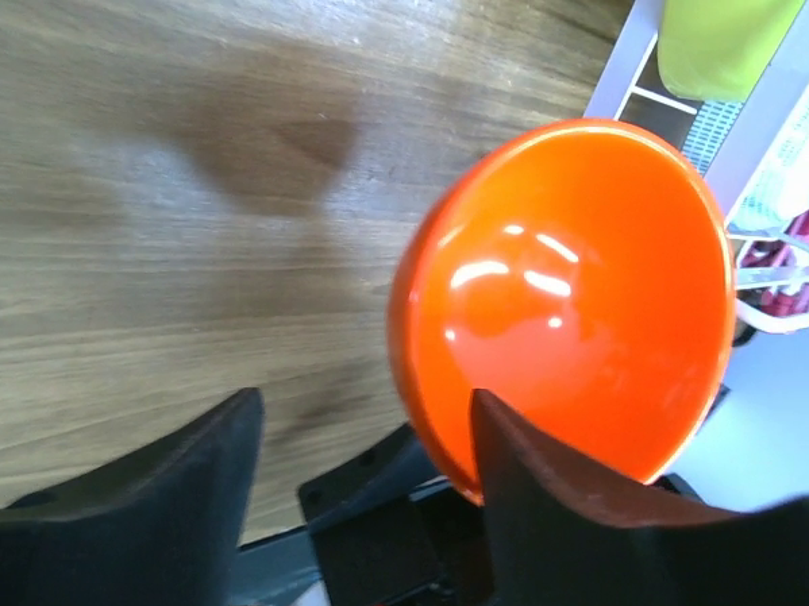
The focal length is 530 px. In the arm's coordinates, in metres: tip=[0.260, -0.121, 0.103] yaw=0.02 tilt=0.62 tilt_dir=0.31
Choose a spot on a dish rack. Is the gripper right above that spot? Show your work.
Dish rack: at (751, 147)
Going straight down, the gripper lands at: (240, 257)
Error right in the image ≈ 0.126 m
Error up in the image ≈ 0.049 m
Image right, in the arm's axes = (cos(yaw), sin(yaw)) = (cos(0.02), sin(0.02)) = (1.000, 0.020)
Image up, in the arm's axes = (-sin(yaw), cos(yaw)) = (-0.020, 1.000)
Move = error right * image right + error up * image up = 0.126 * (1.000, 0.020) + 0.049 * (-0.020, 1.000) = (0.125, 0.052) m
Target = tip + move = (0.260, -0.121) + (0.125, 0.052) = (0.385, -0.069) m
Distance to move = sqrt(0.125^2 + 0.052^2) = 0.135 m
Lined up (within 0.02 m)? 0.135 >= 0.02, so no
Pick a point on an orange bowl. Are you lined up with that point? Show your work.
Orange bowl: at (565, 284)
Going straight down, the gripper lands at: (240, 257)
Error right in the image ≈ 0.079 m
Error up in the image ≈ 0.007 m, ignoring height (the point only appears below the landing spot because of the viewpoint)
Image right, in the arm's axes = (cos(yaw), sin(yaw)) = (cos(0.02), sin(0.02)) = (1.000, 0.020)
Image up, in the arm's axes = (-sin(yaw), cos(yaw)) = (-0.020, 1.000)
Move = error right * image right + error up * image up = 0.079 * (1.000, 0.020) + 0.007 * (-0.020, 1.000) = (0.079, 0.009) m
Target = tip + move = (0.260, -0.121) + (0.079, 0.009) = (0.339, -0.112) m
Distance to move = sqrt(0.079^2 + 0.009^2) = 0.080 m
Lined up (within 0.02 m)? 0.080 >= 0.02, so no
